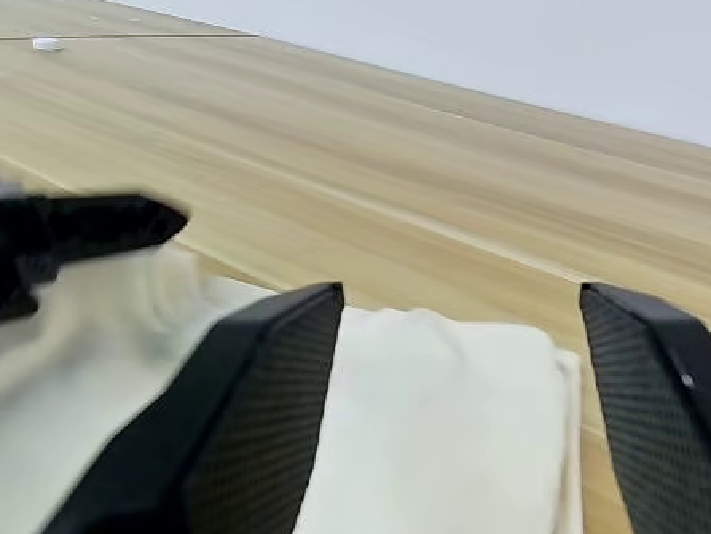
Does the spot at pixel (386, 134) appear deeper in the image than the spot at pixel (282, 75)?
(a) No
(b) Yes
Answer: a
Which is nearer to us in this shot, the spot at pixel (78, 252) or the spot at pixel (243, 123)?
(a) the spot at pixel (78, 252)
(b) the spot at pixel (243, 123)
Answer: a
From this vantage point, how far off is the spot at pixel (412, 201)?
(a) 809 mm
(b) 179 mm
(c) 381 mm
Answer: c
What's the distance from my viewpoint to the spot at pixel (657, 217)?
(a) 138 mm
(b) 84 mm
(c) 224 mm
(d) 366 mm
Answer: d
